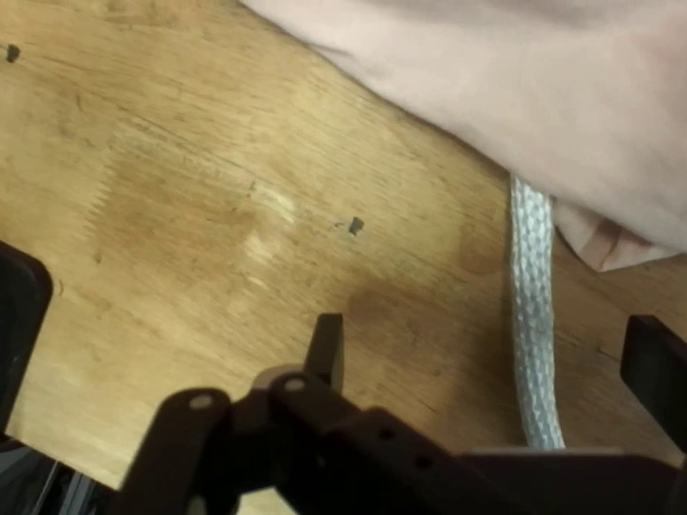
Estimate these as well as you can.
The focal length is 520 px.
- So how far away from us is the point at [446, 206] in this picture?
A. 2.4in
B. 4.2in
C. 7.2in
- C. 7.2in
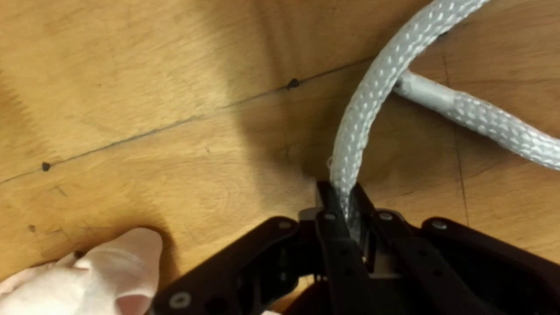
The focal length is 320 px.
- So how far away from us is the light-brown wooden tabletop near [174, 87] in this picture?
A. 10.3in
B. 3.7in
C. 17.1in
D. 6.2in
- D. 6.2in
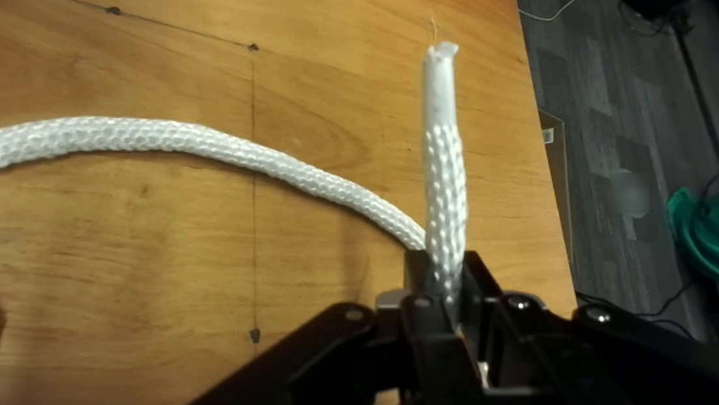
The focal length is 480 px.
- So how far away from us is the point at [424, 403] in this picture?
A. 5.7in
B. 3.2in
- B. 3.2in
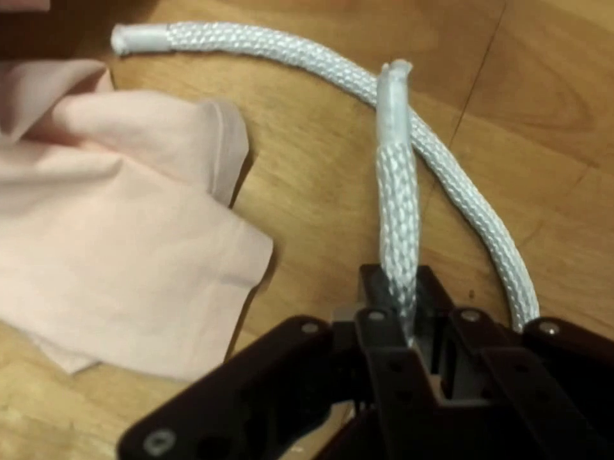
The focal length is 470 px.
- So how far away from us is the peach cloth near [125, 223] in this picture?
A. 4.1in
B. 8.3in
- B. 8.3in
